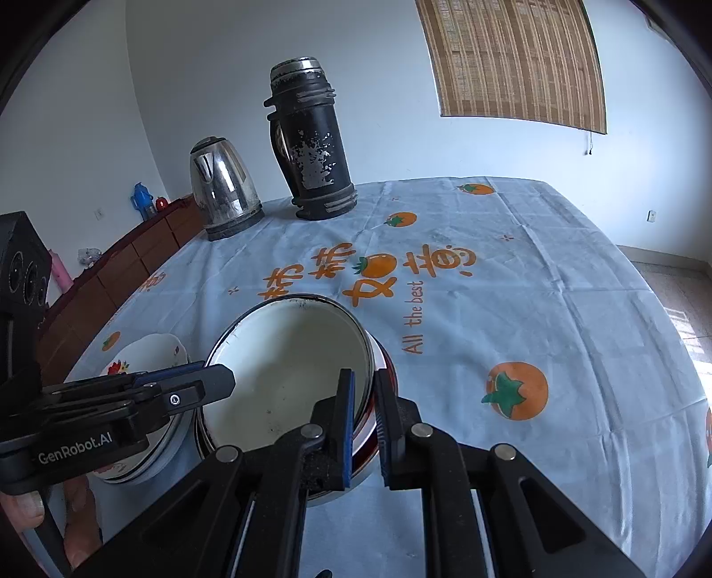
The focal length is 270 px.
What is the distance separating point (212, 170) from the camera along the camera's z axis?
0.495m

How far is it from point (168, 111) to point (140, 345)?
2605 mm

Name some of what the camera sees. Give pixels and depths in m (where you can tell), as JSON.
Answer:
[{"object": "wooden sideboard", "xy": [111, 275]}, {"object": "white enamel bowl", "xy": [289, 364], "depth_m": 0.175}, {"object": "table", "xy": [511, 289], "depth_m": 0.263}]

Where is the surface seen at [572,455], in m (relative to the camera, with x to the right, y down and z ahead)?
(0.147, 0.104, 0.124)

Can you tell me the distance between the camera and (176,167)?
6.243 feet

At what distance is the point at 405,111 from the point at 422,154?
30.8 cm

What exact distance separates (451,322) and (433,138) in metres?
1.609

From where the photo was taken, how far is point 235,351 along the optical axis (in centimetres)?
16.4

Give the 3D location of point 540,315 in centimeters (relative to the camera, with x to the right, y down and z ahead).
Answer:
(17.9, 0.9, 22.7)

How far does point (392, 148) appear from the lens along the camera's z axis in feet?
4.967

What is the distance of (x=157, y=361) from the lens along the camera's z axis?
0.776 feet

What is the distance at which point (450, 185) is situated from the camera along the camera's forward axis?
562 mm

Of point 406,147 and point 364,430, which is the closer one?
point 364,430

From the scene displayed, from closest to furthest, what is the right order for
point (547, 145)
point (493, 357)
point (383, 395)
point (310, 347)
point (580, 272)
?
point (383, 395) → point (310, 347) → point (493, 357) → point (580, 272) → point (547, 145)

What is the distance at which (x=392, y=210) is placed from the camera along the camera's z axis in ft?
1.611

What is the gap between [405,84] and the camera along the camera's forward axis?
3.973 ft

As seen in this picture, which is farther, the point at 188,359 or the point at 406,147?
the point at 406,147

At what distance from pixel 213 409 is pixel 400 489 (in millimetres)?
121
